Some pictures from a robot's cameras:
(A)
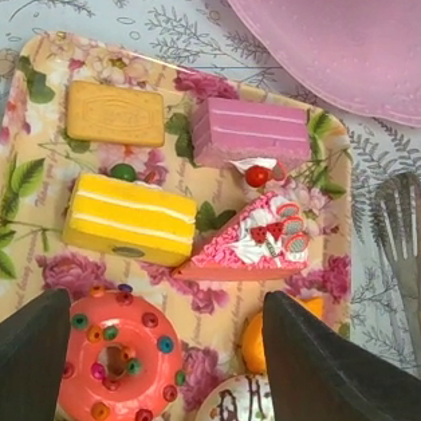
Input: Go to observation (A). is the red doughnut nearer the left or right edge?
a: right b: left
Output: b: left
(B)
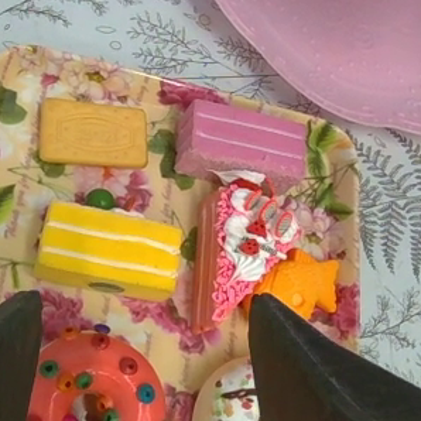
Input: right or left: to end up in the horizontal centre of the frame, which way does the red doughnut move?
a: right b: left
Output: a: right
